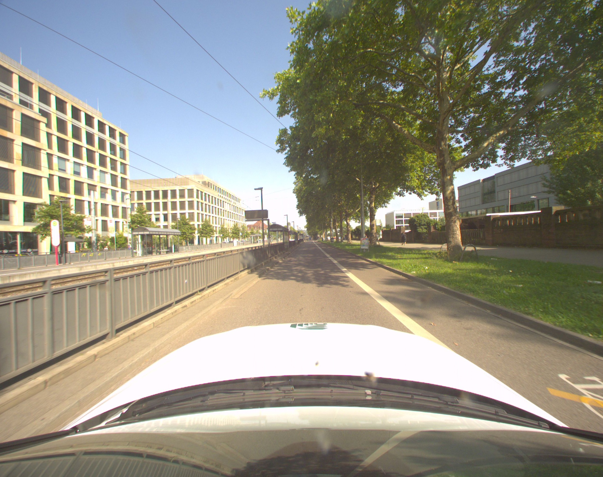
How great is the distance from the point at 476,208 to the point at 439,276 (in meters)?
76.4

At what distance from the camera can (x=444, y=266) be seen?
900 cm

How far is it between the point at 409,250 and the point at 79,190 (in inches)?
2463

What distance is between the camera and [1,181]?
2629 centimetres

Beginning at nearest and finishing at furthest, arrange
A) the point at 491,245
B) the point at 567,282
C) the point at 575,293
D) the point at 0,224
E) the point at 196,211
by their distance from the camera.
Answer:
the point at 575,293, the point at 567,282, the point at 491,245, the point at 0,224, the point at 196,211

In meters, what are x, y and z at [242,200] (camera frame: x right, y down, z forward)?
(-8.44, -4.88, 30.29)

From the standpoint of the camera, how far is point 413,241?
33178 millimetres

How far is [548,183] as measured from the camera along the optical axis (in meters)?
23.2

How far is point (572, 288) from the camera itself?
188 inches

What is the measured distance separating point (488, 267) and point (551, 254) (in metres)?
5.52

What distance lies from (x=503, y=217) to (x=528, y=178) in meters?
48.7

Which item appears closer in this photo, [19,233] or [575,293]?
[575,293]

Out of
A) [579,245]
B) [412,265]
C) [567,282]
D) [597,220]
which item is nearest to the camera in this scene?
[567,282]

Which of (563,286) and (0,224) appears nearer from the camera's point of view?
(563,286)

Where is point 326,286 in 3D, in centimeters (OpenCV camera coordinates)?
(64, 149, 696)

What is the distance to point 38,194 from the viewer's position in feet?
99.1

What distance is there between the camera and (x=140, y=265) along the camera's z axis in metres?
16.8

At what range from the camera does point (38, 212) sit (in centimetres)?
3011

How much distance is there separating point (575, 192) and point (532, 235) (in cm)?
1196

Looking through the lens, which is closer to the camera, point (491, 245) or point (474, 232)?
point (491, 245)

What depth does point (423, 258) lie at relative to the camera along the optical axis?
1162 centimetres

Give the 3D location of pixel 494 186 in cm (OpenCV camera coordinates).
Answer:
(5060, -1344, 6033)

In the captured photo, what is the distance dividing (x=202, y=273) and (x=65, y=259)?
18029mm
